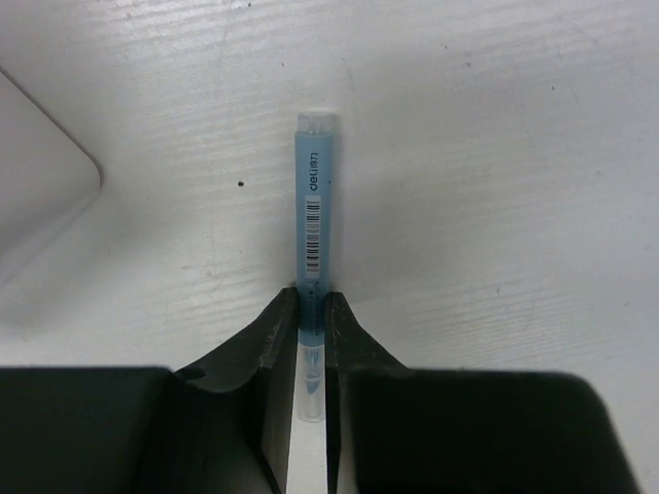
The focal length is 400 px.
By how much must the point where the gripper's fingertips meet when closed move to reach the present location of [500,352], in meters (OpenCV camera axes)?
(0.075, 0.023, 0.010)

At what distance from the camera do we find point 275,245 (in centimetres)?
13.9

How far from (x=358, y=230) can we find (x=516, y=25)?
0.074 meters

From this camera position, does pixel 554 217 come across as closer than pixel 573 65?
No

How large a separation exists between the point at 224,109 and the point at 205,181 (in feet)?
0.077

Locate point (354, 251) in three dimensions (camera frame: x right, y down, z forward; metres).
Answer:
(0.010, -0.001, 0.140)

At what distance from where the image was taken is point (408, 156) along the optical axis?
0.125 metres

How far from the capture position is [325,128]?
12.1 centimetres

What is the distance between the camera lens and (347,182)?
129 mm

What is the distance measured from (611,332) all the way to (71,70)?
20.7 cm

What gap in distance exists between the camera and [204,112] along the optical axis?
0.119 meters

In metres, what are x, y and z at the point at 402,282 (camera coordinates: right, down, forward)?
(0.028, 0.010, 0.146)

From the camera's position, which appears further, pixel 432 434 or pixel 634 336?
pixel 634 336

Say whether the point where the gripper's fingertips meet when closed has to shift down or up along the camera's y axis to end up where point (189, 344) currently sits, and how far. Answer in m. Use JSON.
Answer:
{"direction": "down", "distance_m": 0.019}

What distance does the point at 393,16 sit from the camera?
10.9 cm

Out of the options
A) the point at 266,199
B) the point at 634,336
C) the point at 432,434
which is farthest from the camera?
the point at 634,336

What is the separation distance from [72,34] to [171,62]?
0.027 metres

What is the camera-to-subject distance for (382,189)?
0.130m

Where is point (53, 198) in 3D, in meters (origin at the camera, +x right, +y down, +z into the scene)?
(-0.087, -0.018, 0.127)

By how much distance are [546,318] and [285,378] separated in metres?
0.106

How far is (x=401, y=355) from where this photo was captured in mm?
160

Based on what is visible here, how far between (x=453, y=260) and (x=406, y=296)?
0.070 ft

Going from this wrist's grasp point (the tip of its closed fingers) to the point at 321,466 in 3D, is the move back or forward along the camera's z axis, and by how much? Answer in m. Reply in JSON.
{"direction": "forward", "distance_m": 0.041}

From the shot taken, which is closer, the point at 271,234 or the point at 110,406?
the point at 110,406

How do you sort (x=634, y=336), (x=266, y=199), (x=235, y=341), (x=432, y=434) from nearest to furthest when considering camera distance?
1. (x=432, y=434)
2. (x=235, y=341)
3. (x=266, y=199)
4. (x=634, y=336)

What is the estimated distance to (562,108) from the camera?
0.391 feet

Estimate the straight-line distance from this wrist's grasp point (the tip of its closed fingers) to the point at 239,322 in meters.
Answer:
0.029
